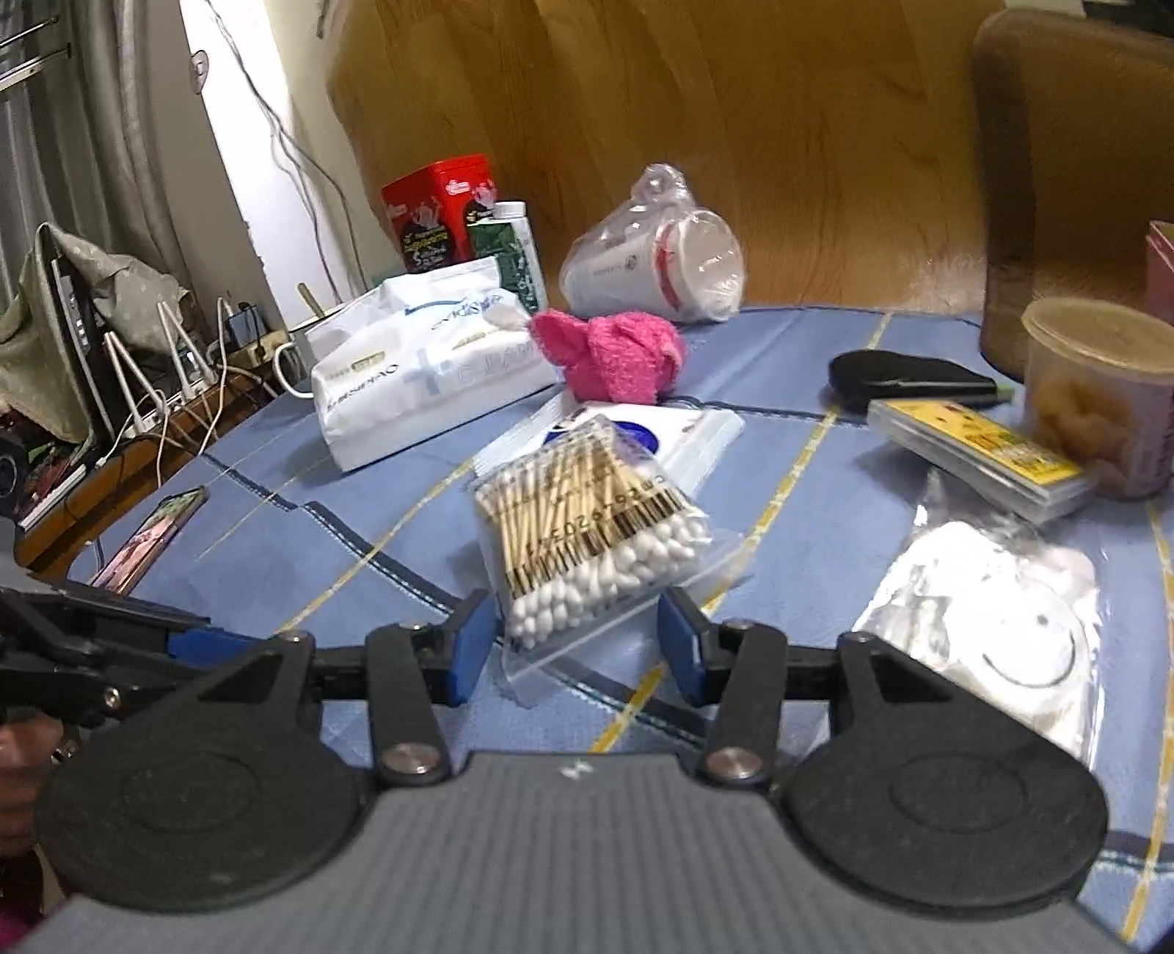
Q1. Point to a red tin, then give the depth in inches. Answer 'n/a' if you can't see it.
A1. (x=437, y=210), 18.2 inches

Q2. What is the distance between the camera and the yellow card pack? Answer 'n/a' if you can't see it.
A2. 5.7 inches

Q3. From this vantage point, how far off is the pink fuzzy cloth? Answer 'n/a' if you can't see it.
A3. 10.7 inches

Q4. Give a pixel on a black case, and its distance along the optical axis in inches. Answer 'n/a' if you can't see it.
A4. (x=907, y=379), 8.6 inches

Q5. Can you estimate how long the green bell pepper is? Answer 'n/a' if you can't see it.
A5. n/a

